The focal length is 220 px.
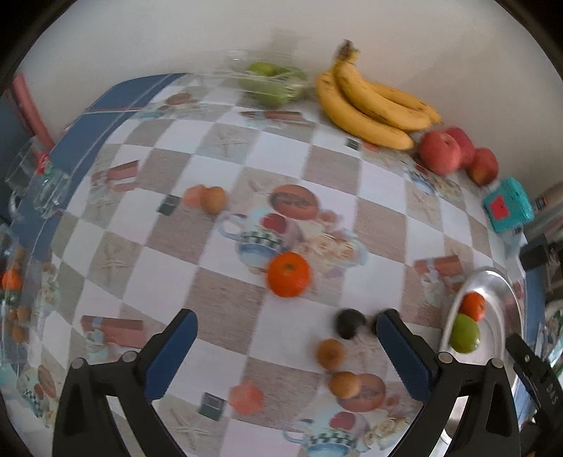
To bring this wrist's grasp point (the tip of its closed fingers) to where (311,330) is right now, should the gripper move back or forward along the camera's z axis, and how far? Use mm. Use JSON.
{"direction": "forward", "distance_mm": 48}

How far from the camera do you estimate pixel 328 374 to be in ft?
0.539

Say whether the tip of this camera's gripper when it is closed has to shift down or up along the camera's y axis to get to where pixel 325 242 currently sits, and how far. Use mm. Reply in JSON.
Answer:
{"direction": "up", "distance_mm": 39}

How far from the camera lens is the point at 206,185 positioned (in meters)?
0.220

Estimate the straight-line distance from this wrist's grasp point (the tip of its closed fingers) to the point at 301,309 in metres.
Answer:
0.060

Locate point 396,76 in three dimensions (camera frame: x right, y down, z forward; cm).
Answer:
(20.1, -30.7, 25.8)

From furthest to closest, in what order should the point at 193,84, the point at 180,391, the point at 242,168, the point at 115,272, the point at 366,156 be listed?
1. the point at 193,84
2. the point at 366,156
3. the point at 242,168
4. the point at 115,272
5. the point at 180,391

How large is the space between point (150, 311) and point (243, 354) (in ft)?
0.313

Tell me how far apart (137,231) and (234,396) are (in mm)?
190

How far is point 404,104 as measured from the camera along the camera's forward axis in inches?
9.66

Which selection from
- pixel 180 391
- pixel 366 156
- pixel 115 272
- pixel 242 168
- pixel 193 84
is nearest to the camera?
pixel 180 391

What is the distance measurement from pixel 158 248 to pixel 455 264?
352mm

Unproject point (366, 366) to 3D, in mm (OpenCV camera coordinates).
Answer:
(76, 111, 169)

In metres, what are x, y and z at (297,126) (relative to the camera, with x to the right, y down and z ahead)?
(0.018, -0.168, 0.267)

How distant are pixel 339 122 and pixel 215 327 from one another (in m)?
0.297

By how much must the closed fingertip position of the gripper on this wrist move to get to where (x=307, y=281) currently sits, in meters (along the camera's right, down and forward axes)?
(0.018, -0.008, 0.041)

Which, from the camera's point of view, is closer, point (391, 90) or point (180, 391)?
point (180, 391)

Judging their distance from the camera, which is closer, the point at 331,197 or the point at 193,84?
the point at 331,197

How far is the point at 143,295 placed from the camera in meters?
0.171

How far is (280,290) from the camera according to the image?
6.60 inches

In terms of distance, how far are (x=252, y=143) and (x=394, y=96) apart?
0.233 meters

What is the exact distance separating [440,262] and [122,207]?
15.26 inches

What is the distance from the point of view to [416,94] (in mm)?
271

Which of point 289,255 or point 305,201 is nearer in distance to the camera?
point 289,255

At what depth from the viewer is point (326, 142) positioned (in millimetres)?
259

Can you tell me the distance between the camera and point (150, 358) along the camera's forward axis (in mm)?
63

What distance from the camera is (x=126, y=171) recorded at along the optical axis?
0.711 ft
